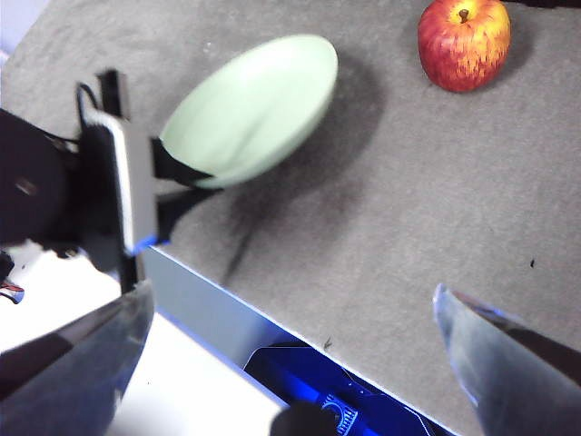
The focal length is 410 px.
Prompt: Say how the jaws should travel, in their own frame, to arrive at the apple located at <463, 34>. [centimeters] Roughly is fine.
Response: right 12 centimeters, up 9 centimeters, forward 22 centimeters

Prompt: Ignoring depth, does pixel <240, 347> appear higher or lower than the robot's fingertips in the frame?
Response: lower

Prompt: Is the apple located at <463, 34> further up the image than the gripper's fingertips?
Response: yes

